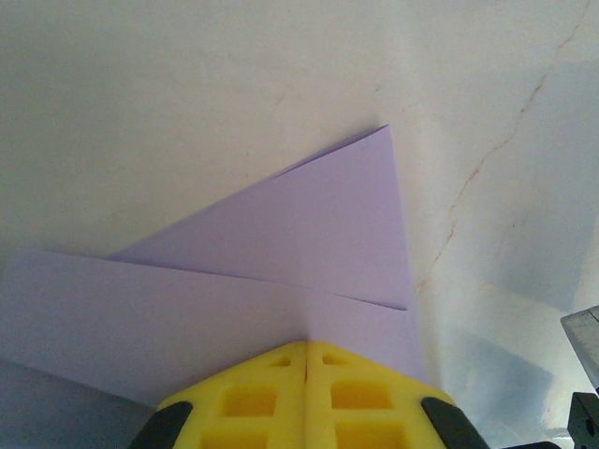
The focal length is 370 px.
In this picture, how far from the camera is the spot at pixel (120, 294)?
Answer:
0.064 meters
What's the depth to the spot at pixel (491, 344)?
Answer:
0.164 meters
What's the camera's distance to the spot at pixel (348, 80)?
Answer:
0.081 meters
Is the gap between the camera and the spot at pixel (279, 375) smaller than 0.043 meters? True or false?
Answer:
false
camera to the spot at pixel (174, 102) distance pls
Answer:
0.062 meters
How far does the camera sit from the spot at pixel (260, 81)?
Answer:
0.069 meters
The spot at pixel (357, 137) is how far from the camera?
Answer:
0.087 meters
